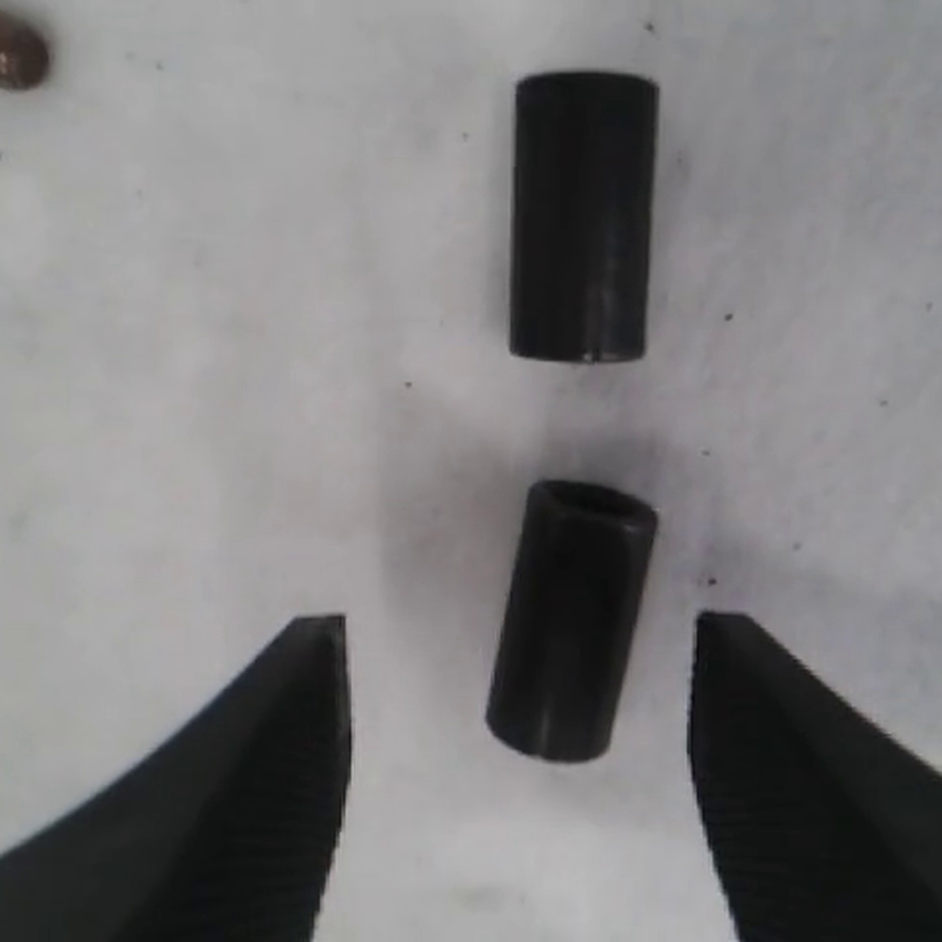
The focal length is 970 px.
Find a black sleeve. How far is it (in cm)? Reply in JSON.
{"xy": [570, 619], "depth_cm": 12.7}
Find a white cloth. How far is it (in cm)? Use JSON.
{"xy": [899, 393], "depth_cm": 12.8}
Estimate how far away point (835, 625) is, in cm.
13.4
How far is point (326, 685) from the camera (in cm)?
10.6
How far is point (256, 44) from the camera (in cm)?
13.4
